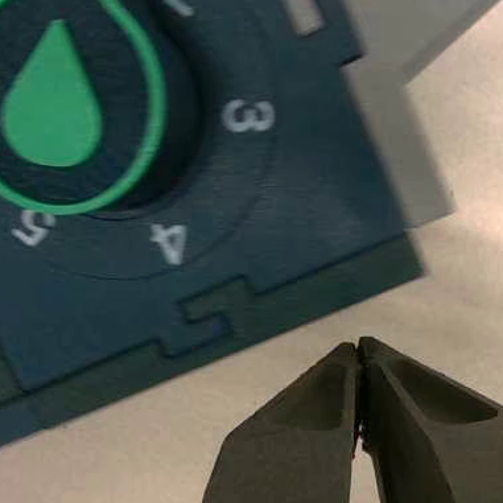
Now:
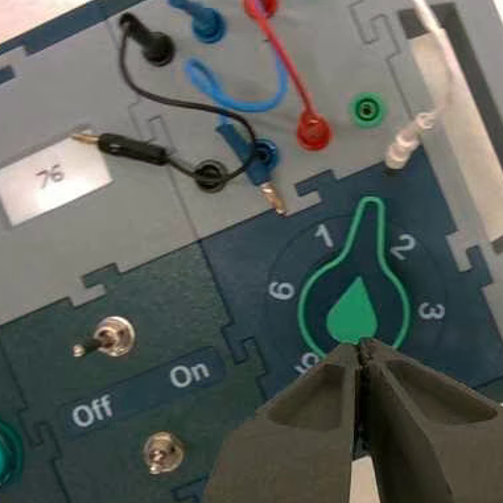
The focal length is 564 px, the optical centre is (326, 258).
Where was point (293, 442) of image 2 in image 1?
on the gripper
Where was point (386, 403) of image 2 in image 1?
on the gripper
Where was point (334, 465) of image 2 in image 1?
on the gripper
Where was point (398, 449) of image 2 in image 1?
on the gripper
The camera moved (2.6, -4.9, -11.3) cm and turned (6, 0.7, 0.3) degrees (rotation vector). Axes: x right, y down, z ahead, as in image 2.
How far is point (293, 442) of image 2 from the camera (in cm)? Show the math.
In image 1: it moves with the camera, so can't triangulate
Depth ≈ 8.2 cm
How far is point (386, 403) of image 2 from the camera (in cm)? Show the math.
In image 1: it moves with the camera, so can't triangulate
Depth ≈ 10.8 cm
